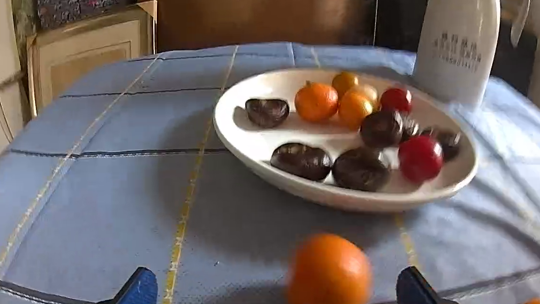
- How wide does the hand have to open to take the smaller orange fruit seen at <316, 101>? Use m.
- around 0.043 metres
- Compare the depth of the tall white thermos jug and the white plate. Which is farther?
- the tall white thermos jug
